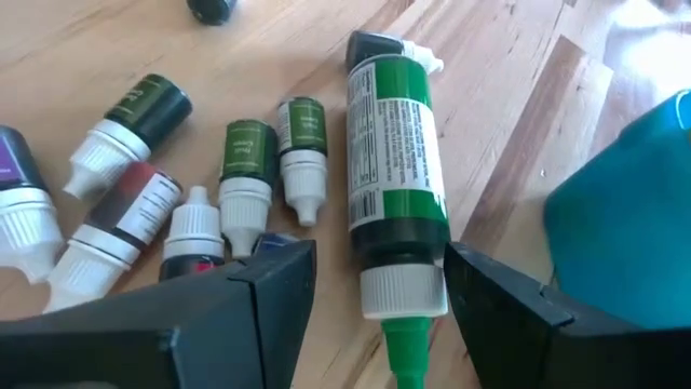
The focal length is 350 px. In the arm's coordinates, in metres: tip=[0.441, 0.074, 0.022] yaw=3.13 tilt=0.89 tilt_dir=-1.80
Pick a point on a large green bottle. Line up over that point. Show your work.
Large green bottle: at (396, 185)
Where the gripper would land: (386, 253)
Gap right in the picture ≈ 0.002 m
Gap up in the picture ≈ 0.021 m
Picture right, in the arm's axes = (cos(yaw), sin(yaw)) = (cos(3.13), sin(3.13)) = (-1.000, 0.012)
Picture up, in the arm's axes = (-sin(yaw), cos(yaw)) = (-0.012, -1.000)
Move = gap right × picture right + gap up × picture up = 0.002 × (-1.000, 0.012) + 0.021 × (-0.012, -1.000) = (-0.002, -0.021) m
Goal = tip + move = (0.441, 0.074) + (-0.002, -0.021) = (0.439, 0.053) m
Length of the move = √((-0.002)² + (-0.021)²) = 0.021 m
Lined up before the move (within 0.02 m)? 0.021 ≥ 0.02, so no
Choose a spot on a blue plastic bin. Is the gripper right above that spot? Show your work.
Blue plastic bin: at (625, 238)
Where the gripper would land: (386, 253)
Gap right in the picture ≈ 0.081 m
Gap up in the picture ≈ 0.008 m
Picture right, in the arm's axes = (cos(yaw), sin(yaw)) = (cos(3.13), sin(3.13)) = (-1.000, 0.012)
Picture up, in the arm's axes = (-sin(yaw), cos(yaw)) = (-0.012, -1.000)
Move = gap right × picture right + gap up × picture up = 0.081 × (-1.000, 0.012) + 0.008 × (-0.012, -1.000) = (-0.081, -0.007) m
Goal = tip + move = (0.441, 0.074) + (-0.081, -0.007) = (0.360, 0.067) m
Length of the move = √((-0.081)² + (-0.007)²) = 0.081 m
Lined up (within 0.02 m)? 0.081 ≥ 0.02, so no
